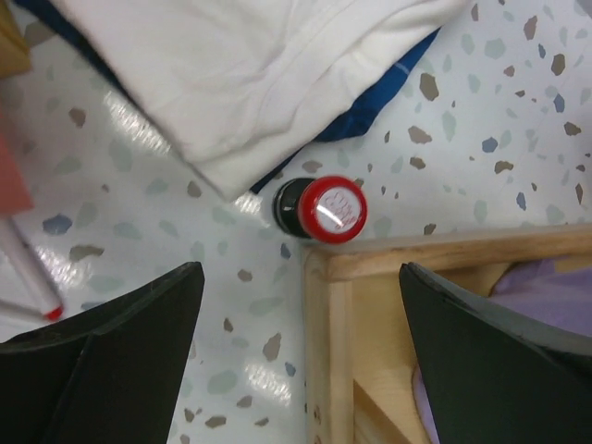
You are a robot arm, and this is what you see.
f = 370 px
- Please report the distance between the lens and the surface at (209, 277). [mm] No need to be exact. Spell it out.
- Two hundred forty-one millimetres.
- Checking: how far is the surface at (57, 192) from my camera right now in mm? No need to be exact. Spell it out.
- Two hundred fourteen millimetres.
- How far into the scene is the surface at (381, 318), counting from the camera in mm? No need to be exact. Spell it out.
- Two hundred sixty-nine millimetres.
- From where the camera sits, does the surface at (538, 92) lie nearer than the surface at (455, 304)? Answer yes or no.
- No.
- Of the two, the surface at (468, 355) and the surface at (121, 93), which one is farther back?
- The surface at (121, 93).
